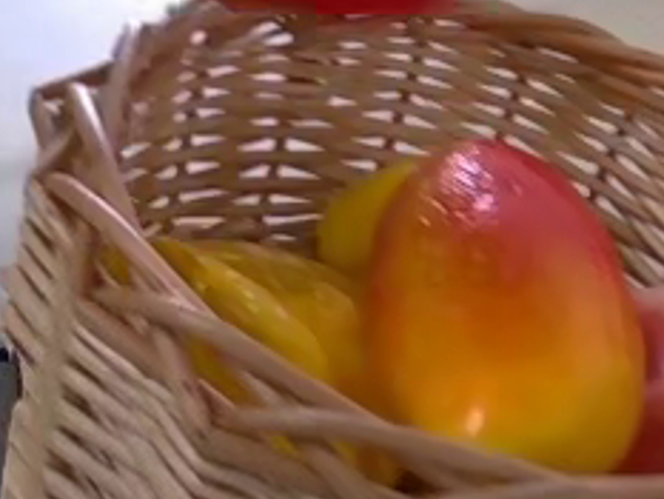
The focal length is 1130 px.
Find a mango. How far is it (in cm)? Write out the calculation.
Pixel: (502, 320)
Endpoints: (373, 261), (641, 339)
Apparent size = √((641 - 373)² + (339 - 261)²) = 279 px
Actual size ≈ 6.0 cm
Distance from the camera = focal length × actual size / apparent size = 1130 × 6.0 / 279 = 24.3 cm
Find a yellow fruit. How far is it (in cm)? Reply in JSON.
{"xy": [337, 246], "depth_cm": 30.6}
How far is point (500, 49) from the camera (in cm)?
31.2
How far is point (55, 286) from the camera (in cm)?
20.9
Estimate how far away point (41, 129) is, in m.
0.22
